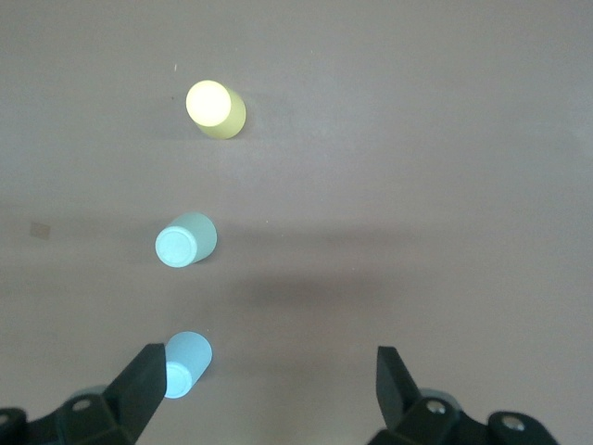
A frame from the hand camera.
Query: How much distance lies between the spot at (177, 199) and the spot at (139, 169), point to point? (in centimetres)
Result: approx 7.2 centimeters
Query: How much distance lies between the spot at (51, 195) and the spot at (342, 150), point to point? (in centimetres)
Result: approx 45.0 centimeters
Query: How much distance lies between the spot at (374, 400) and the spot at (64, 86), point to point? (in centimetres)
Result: approx 69.1 centimeters
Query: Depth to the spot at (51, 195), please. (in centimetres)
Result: Estimated at 54.5 centimeters.
